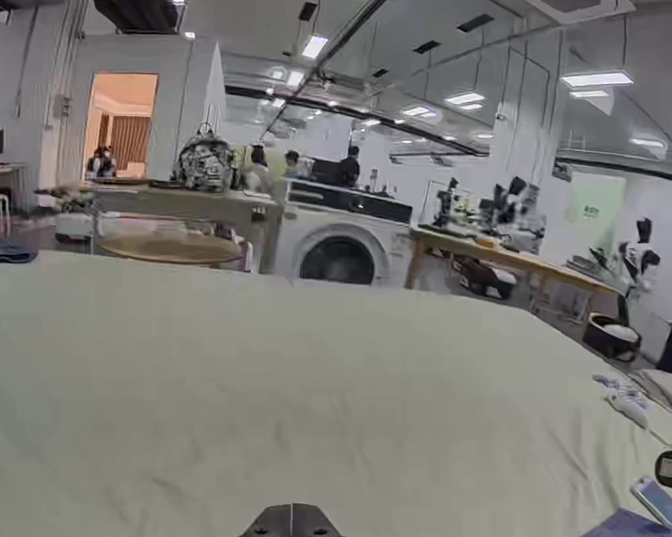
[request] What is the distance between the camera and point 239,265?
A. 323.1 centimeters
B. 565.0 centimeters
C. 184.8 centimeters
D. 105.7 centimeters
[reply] C.
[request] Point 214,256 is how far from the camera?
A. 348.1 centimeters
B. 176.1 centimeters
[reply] B.
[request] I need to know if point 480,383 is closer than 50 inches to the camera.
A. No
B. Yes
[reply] B.
